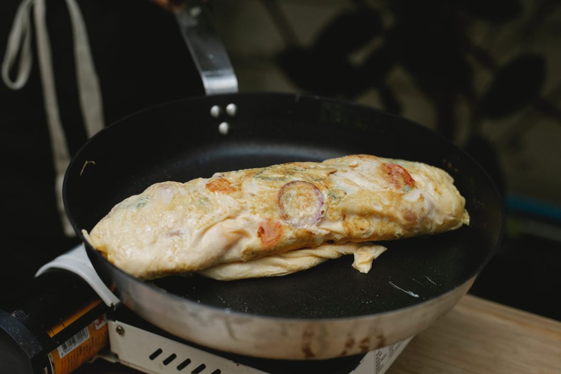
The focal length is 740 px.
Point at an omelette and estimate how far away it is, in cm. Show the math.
Pixel: (277, 219)
Opposite edges: (89, 241), (459, 193)
Span in pixels = √((459 − 89)² + (241 − 193)²) = 373 px
Physical span ≈ 23.9 cm
Distance from the camera = focal length × physical span / span in pixels = 740 × 23.9 / 373 = 47.4 cm
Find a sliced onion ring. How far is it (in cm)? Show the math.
Pixel: (300, 203)
Opposite edges: (285, 184), (316, 223)
Span in pixels = √((316 − 285)² + (223 − 184)²) = 50 px
Physical span ≈ 3.2 cm
Distance from the camera = focal length × physical span / span in pixels = 740 × 3.2 / 50 = 47.4 cm
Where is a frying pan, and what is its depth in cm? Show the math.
Pixel: (312, 292)
Opposite edges: (67, 177), (481, 268)
Span in pixels = √((481 − 67)² + (268 − 177)²) = 424 px
Physical span ≈ 28.3 cm
Distance from the camera = focal length × physical span / span in pixels = 740 × 28.3 / 424 = 49.4 cm
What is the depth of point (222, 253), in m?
0.454
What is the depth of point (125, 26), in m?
0.633
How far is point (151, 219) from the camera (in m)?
0.450
